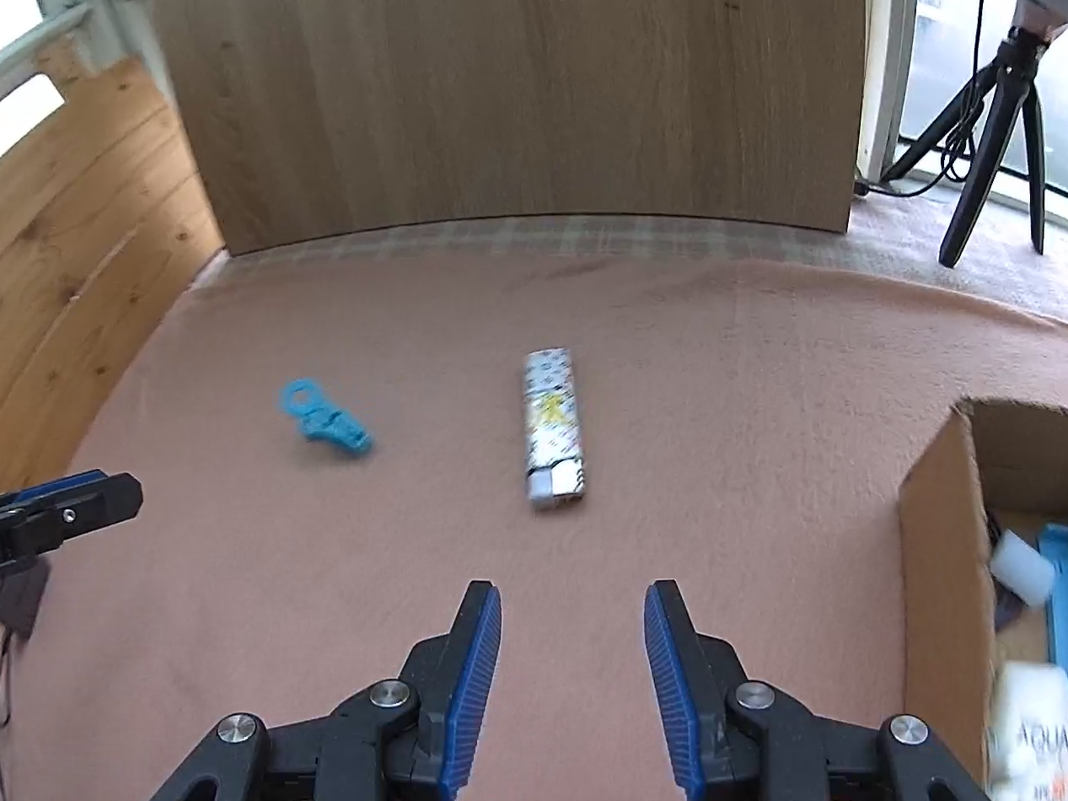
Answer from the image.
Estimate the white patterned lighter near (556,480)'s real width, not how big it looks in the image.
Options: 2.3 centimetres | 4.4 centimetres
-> 2.3 centimetres
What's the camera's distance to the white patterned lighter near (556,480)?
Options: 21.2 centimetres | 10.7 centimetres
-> 21.2 centimetres
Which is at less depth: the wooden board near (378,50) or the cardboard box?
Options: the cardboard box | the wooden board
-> the cardboard box
